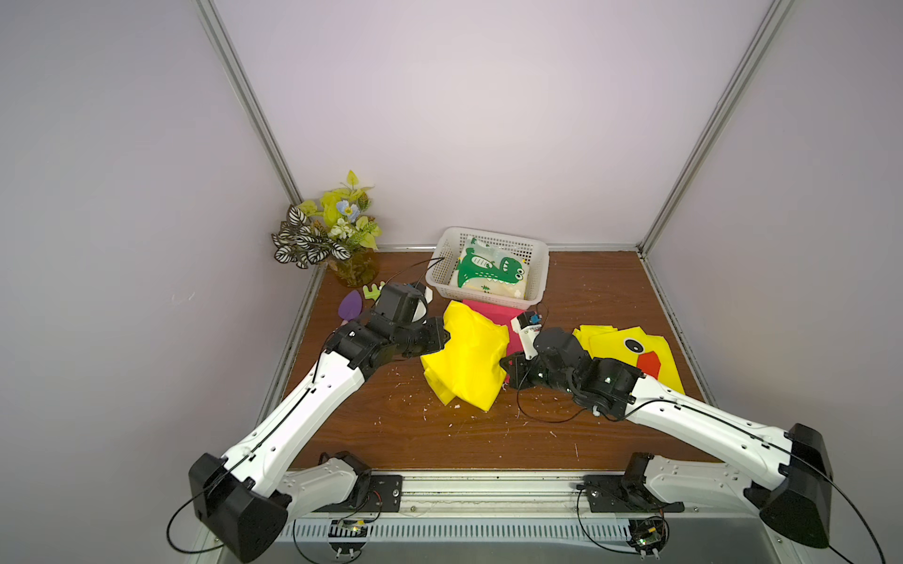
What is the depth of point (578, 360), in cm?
55.4
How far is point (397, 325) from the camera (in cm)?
56.9
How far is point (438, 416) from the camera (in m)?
0.861
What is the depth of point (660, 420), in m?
0.483
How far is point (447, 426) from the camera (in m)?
0.843
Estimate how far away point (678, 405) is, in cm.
47.6
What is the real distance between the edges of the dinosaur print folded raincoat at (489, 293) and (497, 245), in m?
0.180
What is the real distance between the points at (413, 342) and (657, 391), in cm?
39.8
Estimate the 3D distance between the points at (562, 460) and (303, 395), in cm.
62.2
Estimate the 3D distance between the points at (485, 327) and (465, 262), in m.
0.353
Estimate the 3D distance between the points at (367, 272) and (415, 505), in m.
0.699
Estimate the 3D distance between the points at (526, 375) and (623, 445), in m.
0.407
